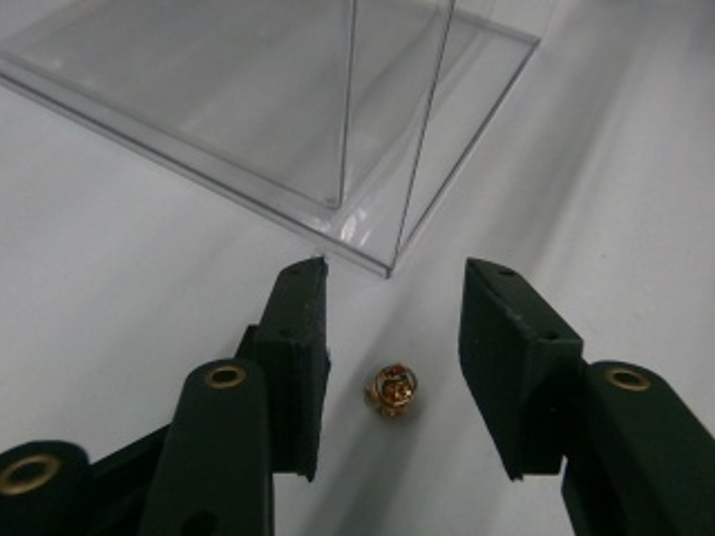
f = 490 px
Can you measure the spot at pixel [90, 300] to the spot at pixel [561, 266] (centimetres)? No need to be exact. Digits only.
14
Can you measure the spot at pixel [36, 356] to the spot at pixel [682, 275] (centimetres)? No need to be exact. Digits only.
20
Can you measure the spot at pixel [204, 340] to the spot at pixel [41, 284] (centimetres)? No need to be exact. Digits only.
5
